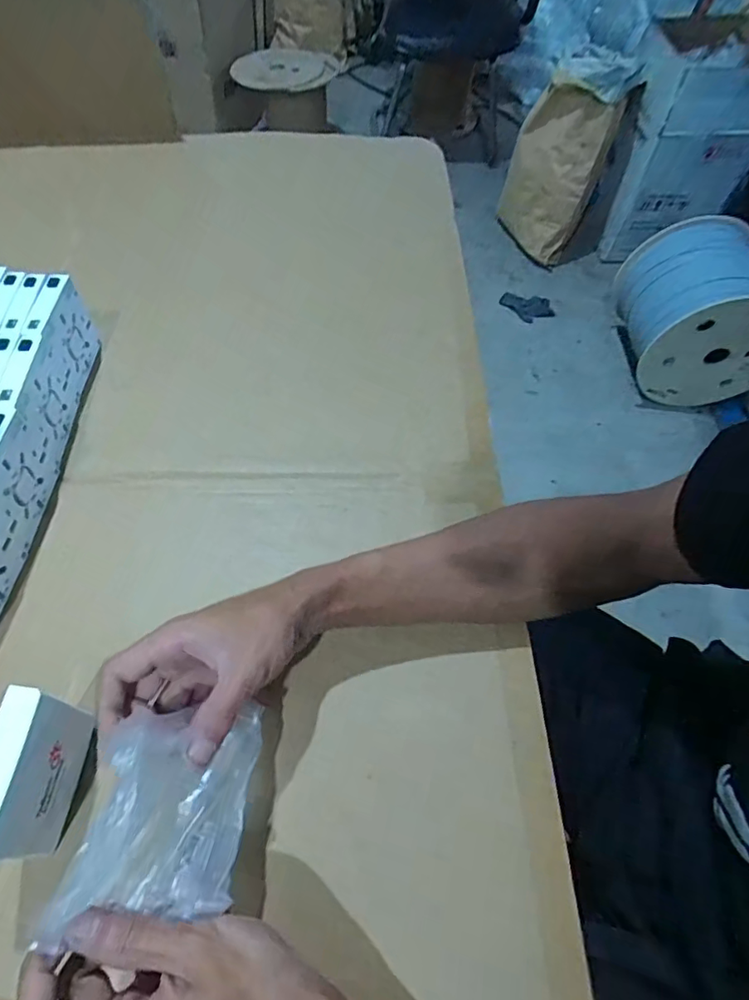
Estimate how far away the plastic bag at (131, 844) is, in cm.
30.1
